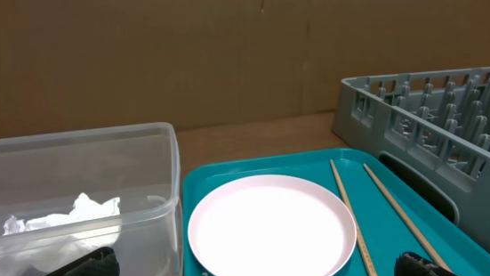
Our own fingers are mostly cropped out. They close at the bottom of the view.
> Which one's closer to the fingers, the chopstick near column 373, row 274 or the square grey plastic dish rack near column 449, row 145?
the chopstick
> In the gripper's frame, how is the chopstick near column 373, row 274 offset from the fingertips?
right by 0.114 m, down by 0.153 m, forward by 0.135 m
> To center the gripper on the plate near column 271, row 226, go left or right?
right
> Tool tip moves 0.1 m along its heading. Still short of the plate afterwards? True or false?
true
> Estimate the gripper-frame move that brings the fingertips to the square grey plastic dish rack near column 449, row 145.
right by 0.230 m, down by 0.062 m, forward by 0.247 m
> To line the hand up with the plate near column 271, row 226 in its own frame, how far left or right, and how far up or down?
right by 0.017 m, down by 0.149 m
